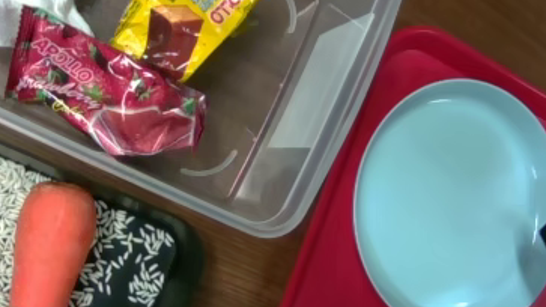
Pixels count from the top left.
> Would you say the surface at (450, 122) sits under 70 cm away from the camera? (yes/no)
Yes
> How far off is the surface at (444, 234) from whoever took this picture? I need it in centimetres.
The surface at (444, 234) sits about 36.4 cm away.
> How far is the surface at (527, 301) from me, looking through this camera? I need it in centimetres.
I'd estimate 37.8 cm.
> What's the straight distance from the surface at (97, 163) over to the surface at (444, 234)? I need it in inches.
Straight line: 10.2 in.
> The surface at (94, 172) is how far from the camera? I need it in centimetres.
That's 28.6 cm.
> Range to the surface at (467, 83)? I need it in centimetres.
Somewhere near 36.2 cm.
